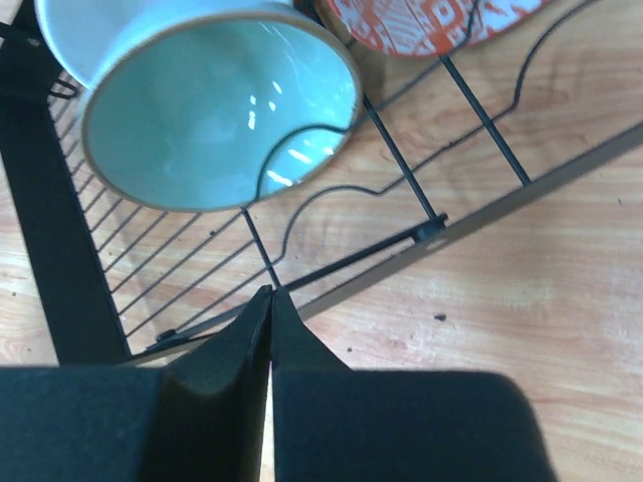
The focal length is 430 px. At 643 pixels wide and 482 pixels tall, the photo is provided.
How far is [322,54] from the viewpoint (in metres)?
0.190

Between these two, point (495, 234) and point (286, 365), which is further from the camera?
point (495, 234)

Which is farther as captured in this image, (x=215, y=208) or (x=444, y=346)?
(x=215, y=208)

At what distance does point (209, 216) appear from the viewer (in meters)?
0.290

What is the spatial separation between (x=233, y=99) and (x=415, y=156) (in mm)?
96

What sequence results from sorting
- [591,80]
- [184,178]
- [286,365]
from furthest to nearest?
[184,178], [591,80], [286,365]

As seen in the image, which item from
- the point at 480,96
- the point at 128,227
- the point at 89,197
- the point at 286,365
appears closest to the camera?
the point at 286,365

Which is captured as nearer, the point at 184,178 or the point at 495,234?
the point at 495,234

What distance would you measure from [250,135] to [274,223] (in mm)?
57

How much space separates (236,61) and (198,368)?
0.556 ft

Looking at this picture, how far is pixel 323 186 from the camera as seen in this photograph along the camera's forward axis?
244mm

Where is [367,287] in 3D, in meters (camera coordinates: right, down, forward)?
(0.023, 0.024, 0.230)

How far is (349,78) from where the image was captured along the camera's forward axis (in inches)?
7.63

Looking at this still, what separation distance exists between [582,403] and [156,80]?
0.229 metres

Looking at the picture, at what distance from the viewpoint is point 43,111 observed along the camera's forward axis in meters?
0.342

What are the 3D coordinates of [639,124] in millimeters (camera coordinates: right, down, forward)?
(120, -44, 171)

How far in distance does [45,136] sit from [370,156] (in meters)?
0.274

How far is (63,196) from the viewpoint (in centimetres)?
32.6

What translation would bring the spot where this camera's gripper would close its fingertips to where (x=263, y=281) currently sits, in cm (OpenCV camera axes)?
(-2.0, 0.7, 12.0)

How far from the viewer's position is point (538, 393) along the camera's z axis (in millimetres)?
192

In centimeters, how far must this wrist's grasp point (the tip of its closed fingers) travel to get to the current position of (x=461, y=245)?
10.1

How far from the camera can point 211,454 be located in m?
0.058

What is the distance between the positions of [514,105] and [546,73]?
0.055 ft

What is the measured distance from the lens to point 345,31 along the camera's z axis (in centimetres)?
23.1

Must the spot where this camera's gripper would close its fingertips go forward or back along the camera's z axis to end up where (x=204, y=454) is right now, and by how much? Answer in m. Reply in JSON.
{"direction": "back", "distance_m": 0.093}

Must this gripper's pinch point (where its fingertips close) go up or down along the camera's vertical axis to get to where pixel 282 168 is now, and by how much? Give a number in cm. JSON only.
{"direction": "up", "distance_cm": 5.9}

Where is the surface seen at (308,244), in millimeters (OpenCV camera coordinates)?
(-8, 2, 250)
